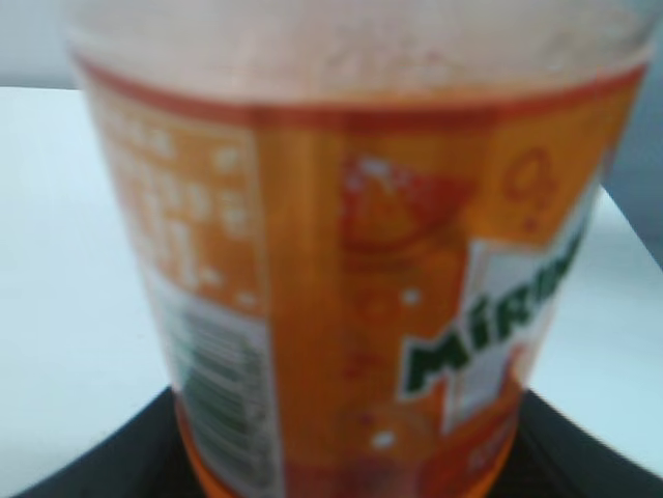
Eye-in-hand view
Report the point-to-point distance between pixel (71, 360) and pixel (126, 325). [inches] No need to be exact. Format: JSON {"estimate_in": 1}
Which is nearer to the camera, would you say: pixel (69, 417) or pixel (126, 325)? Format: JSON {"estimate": "pixel (69, 417)"}
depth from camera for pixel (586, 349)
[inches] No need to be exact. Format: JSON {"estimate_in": 9}
